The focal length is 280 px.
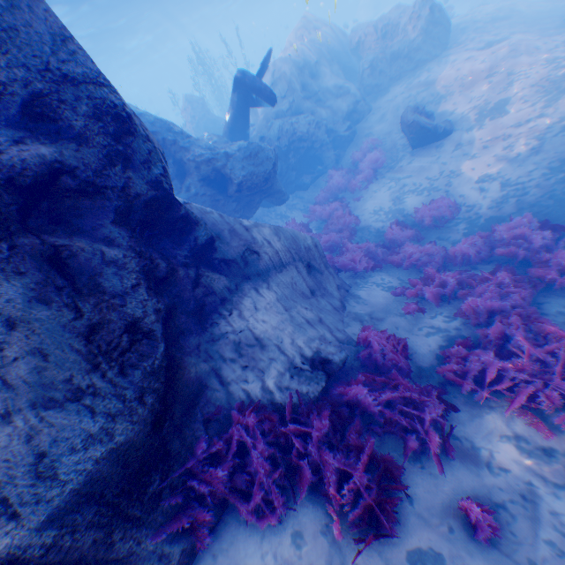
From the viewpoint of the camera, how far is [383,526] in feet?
10.8

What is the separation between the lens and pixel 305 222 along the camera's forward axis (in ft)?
44.5

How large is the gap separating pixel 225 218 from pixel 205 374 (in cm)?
362

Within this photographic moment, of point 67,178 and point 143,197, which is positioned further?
point 143,197

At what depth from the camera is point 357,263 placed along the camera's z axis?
29.1 feet

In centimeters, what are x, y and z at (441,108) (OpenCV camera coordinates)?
(722, -790, 1280)

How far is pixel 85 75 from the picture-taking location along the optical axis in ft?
11.7

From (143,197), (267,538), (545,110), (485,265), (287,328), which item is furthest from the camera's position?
(545,110)

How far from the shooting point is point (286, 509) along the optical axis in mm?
3531

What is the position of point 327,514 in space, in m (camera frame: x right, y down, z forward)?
(0.57, 2.89, 3.52)

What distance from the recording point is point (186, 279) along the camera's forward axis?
500 cm

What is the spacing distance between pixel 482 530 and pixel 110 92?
7.17m

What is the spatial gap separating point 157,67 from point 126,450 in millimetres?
80214

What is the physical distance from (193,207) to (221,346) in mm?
3132

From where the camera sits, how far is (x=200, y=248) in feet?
18.4

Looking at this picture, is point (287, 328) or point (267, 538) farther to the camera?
point (287, 328)

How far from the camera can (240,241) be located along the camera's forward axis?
20.4 ft

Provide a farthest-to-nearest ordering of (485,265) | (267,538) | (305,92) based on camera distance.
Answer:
(305,92) → (485,265) → (267,538)

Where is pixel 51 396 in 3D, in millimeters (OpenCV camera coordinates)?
(-2113, 1046, 2586)

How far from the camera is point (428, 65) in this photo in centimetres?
1488

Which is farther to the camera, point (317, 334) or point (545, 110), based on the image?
point (545, 110)

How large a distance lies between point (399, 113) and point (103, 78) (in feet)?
48.7

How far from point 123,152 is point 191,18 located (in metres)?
49.9
